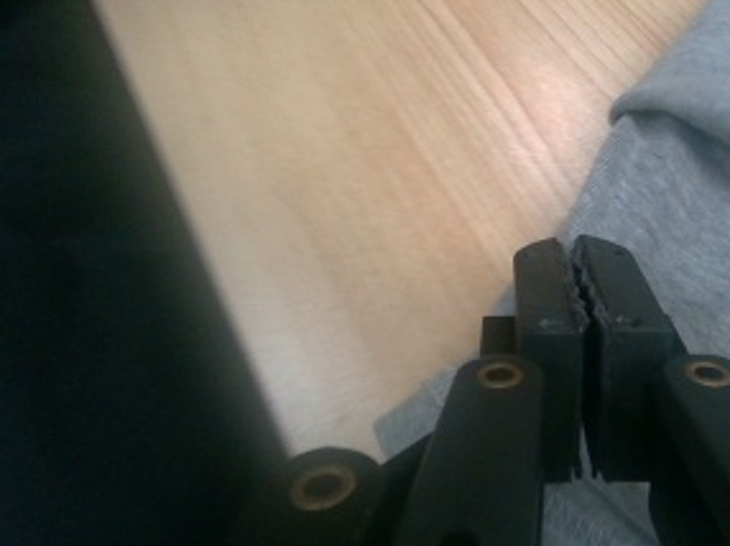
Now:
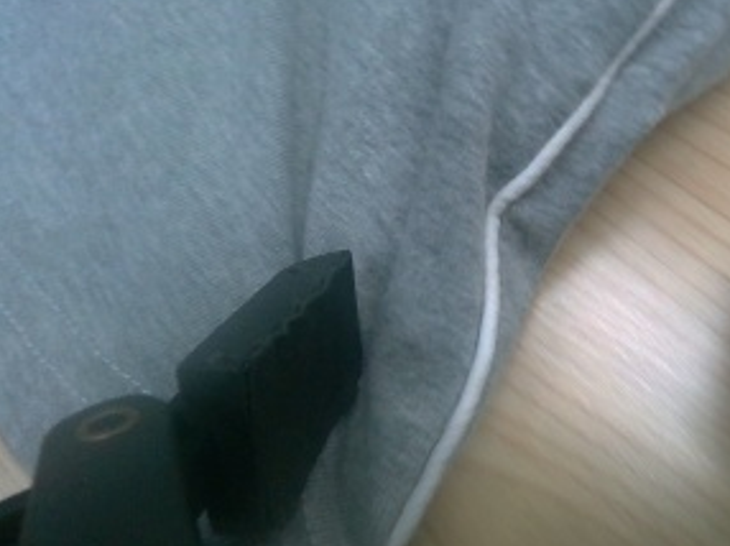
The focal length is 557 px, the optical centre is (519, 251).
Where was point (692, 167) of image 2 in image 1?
out of view
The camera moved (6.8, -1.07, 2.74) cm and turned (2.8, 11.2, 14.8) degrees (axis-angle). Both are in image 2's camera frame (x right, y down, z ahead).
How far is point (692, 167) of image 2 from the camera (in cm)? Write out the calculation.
In image 1: out of view, so can't triangulate
Depth by eye ≈ 11.8 cm
